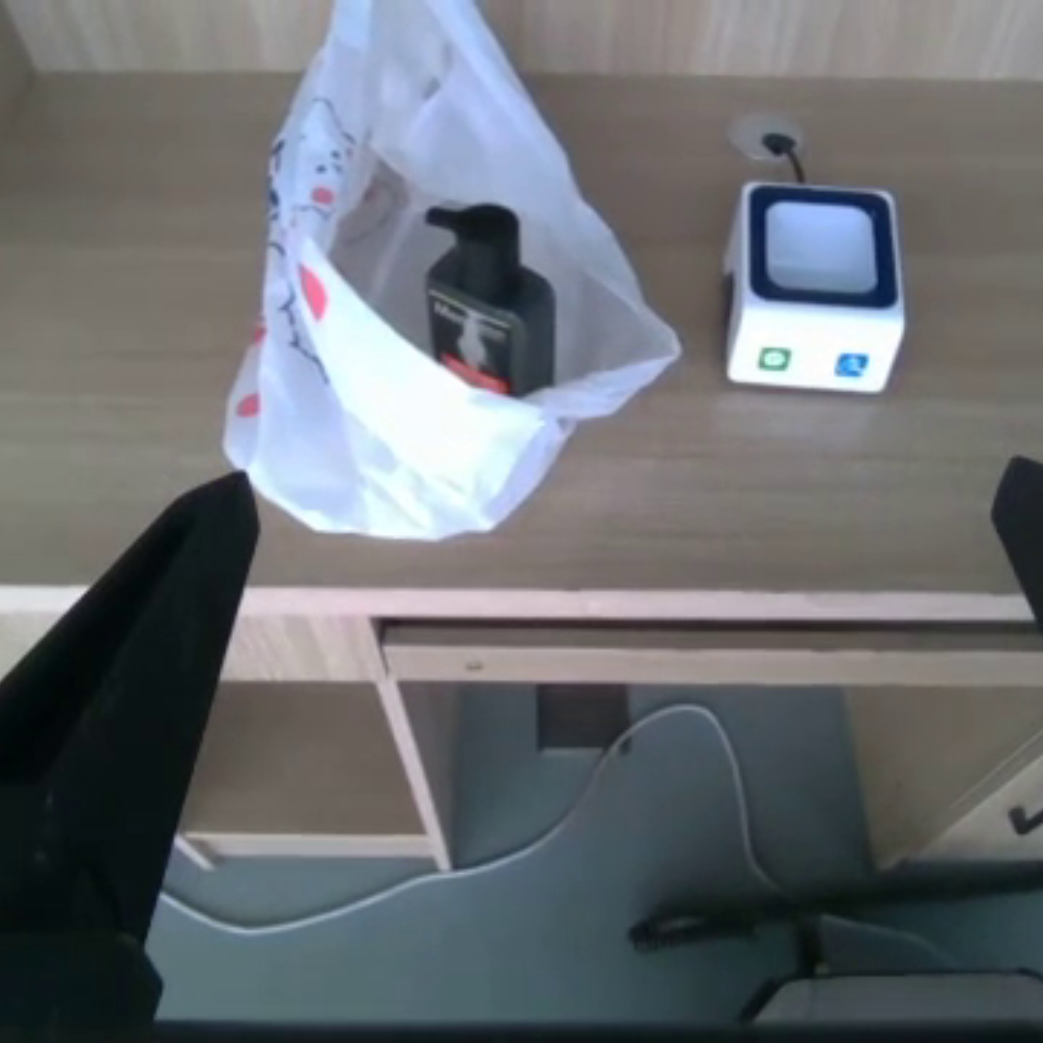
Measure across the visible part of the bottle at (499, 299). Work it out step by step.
True span ≈ 6.3 cm
Endpoints: (430, 299), (551, 299)
Span in pixels = 551 - 430 = 121 px
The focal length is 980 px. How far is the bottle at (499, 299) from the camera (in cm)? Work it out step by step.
Depth = focal length × true span / span in pixels = 980 × 6.3 / 121 = 51.0 cm
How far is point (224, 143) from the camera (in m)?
0.730
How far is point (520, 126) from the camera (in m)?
0.612
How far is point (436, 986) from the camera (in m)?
1.057
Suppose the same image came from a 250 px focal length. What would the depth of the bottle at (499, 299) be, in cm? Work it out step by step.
Depth = focal length × true span / span in pixels = 250 × 6.3 / 121 = 13.0 cm
